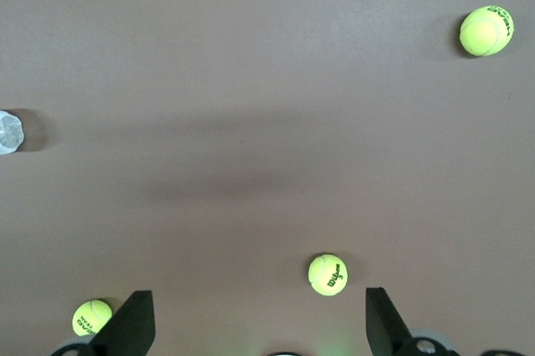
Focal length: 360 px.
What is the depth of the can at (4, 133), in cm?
60.9
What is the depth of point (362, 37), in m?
0.552
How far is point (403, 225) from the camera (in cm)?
63.0
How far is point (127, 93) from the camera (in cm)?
59.9
